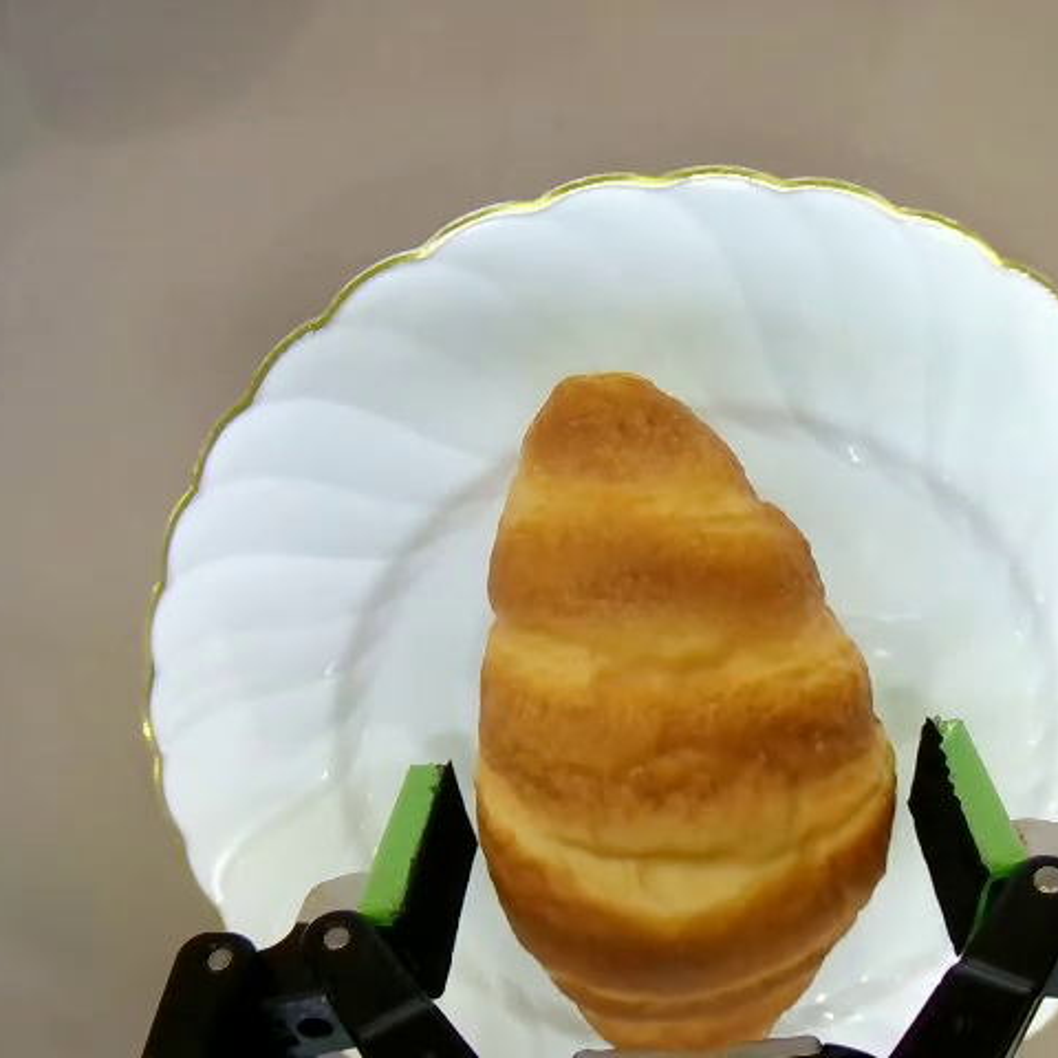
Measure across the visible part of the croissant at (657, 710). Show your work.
Real span ~ 5.9 cm
Endpoints: (481, 710), (873, 710)
Apparent span = 873 - 481 = 392 px
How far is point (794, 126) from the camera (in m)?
0.128
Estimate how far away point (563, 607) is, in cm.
10.8
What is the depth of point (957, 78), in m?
0.125
